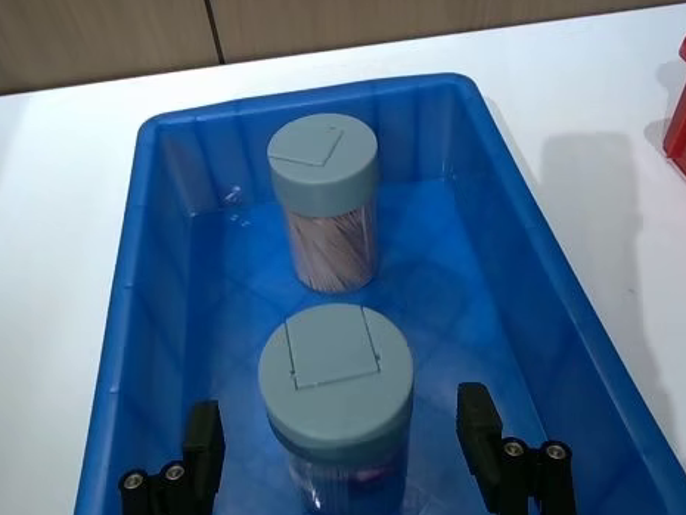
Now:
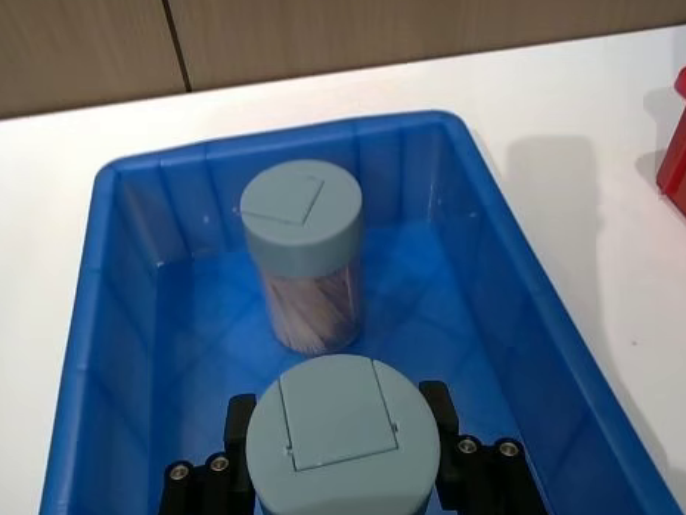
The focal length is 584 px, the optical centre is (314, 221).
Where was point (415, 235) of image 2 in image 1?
[429, 192]
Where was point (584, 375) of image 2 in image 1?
[569, 297]
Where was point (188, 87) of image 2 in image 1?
[221, 60]
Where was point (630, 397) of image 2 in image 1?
[623, 337]
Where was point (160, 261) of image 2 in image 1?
[193, 212]
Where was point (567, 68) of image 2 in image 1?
[584, 42]
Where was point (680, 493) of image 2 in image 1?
[663, 418]
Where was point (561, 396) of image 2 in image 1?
[550, 318]
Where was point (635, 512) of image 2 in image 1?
[605, 407]
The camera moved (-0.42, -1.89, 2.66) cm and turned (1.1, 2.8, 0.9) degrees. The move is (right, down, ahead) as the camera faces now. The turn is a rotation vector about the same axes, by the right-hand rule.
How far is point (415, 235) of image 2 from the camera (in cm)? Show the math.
Same point in image 1: (429, 192)
Lens distortion: small
Corrected for the turn = (429, 192) rotated by (-1.1, -2.8, -0.9) degrees = (399, 202)
Shift in y = 202 - 235 = -33 px
Pixels from centre = 202 - 221 = -19 px
Depth = (focal length * move down - pixels from centre * move ahead) / shift = (584 * (-1.89) - (-19) * 2.66) / (-33) = (-1103.76 - (-50.54)) / (-33) = -1053.22 / (-33) = 31.9 cm
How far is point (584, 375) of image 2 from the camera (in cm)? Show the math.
Same point in image 1: (569, 297)
Lens distortion: small
Corrected for the turn = (569, 297) rotated by (-1.1, -2.8, -0.9) degrees = (538, 303)
Shift in y = 303 - 375 = -72 px
Pixels from centre = 303 - 221 = 82 px
Depth = (focal length * move down - pixels from centre * move ahead) / shift = (584 * (-1.89) - 82 * 2.66) / (-72) = (-1103.76 - 218.12) / (-72) = -1321.88 / (-72) = 18.4 cm
